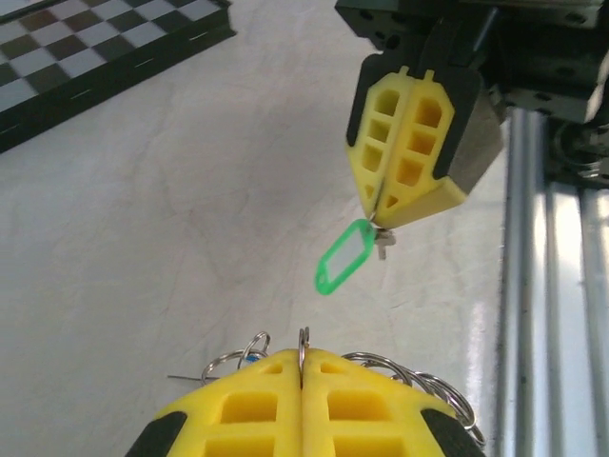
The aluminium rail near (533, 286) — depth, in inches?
12.1
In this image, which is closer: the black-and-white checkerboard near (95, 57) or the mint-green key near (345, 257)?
mint-green key
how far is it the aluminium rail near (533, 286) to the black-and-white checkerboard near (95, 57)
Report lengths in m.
0.500
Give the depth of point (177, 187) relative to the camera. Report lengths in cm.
36.9
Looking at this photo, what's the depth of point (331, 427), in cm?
6.0
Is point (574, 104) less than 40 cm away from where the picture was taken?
Yes
